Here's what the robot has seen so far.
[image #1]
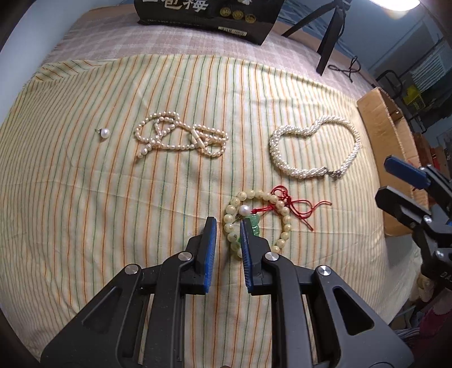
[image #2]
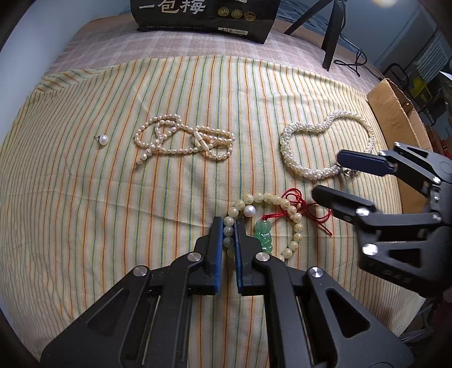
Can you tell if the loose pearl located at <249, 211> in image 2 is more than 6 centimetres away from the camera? Yes
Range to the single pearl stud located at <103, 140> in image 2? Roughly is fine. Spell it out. Eleven centimetres
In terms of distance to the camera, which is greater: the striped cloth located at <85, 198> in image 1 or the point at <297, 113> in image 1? The point at <297, 113> in image 1
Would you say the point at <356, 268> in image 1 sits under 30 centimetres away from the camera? Yes
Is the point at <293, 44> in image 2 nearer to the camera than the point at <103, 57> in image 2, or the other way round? The point at <103, 57> in image 2
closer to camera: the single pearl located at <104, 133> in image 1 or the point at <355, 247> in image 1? The single pearl located at <104, 133> in image 1
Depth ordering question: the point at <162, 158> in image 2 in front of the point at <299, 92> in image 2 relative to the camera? Yes
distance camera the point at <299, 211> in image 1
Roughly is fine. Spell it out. Fifteen centimetres
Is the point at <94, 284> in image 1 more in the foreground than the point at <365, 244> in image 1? Yes
